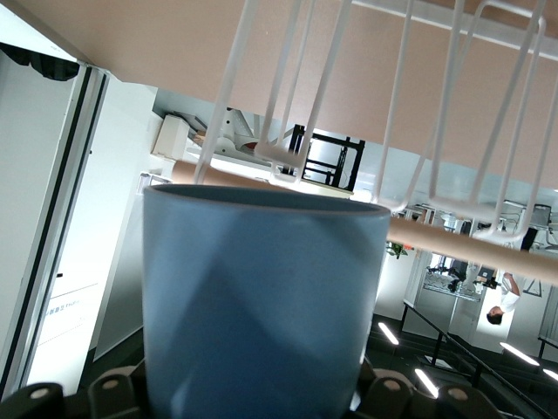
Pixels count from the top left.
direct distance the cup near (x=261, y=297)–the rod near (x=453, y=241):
127 millimetres
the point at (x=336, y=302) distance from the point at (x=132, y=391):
71 millimetres
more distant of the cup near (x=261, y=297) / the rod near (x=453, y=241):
The rod
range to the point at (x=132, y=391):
105 millimetres
